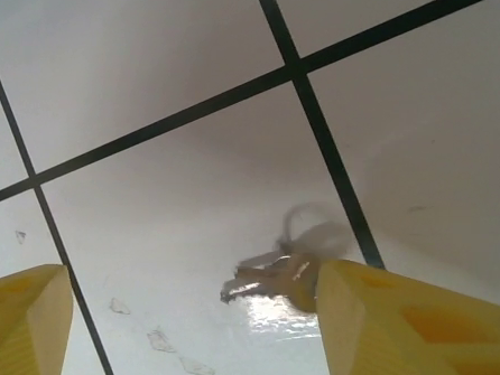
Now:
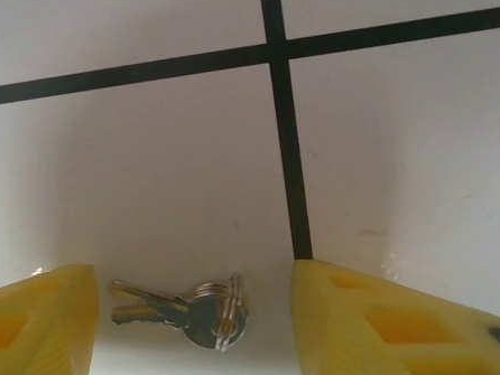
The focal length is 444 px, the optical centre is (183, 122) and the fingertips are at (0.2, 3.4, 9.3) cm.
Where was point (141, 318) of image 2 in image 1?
[243, 294]
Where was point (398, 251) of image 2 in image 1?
[448, 225]
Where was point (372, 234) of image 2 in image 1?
[421, 210]
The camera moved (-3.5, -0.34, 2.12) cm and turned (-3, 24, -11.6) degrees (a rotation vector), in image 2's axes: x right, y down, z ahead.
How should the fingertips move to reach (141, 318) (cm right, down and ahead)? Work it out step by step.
In image 1: (243, 294)
Lens distortion: small
Corrected for the turn = (243, 294) rotated by (3, -24, 11.6) degrees = (20, 265)
Parallax in x = 20 - 141 = -121 px
Pixels from centre = 20 - 183 = -163 px
Depth = (focal length × move right - pixels from centre × move ahead) / parallax = (444 × (-3.5) - (-163) × 2.12) / (-121) = (-1554 - (-345.56)) / (-121) = -1208.44 / (-121) = 10.0 cm
Right of the camera = (x - centre x) × depth / focal length = (141 - 183) × 10.0 / 444 = -0.9 cm
Down from the camera = (y - centre y) × depth / focal length = (318 - 122) × 10.0 / 444 = 4.4 cm
From the fingertips = (right, down, depth) - fingertips = (-0.9, 4.4, 10.0) - (0.2, 3.4, 9.3) = (-1.1, 1.0, 0.7) cm
Between the fingers? maybe
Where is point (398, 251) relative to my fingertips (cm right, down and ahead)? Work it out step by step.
In image 1: (448, 225)
Lens distortion: small
Corrected for the turn = (448, 225) rotated by (3, -24, 11.6) degrees = (216, 216)
Parallax in x = 216 - 398 = -182 px
Pixels from centre = 216 - 183 = 33 px
Depth = (focal length × move right - pixels from centre × move ahead) / parallax = (444 × (-3.5) - 33 × 2.12) / (-182) = (-1554 - 69.96) / (-182) = -1623.96 / (-182) = 8.9 cm
Right of the camera = (x - centre x) × depth / focal length = (398 - 183) × 8.9 / 444 = 4.3 cm
Down from the camera = (y - centre y) × depth / focal length = (251 - 122) × 8.9 / 444 = 2.6 cm
From the fingertips = (right, down, depth) - fingertips = (4.3, 2.6, 8.9) - (0.2, 3.4, 9.3) = (4.1, -0.8, -0.4) cm
Between the fingers? maybe
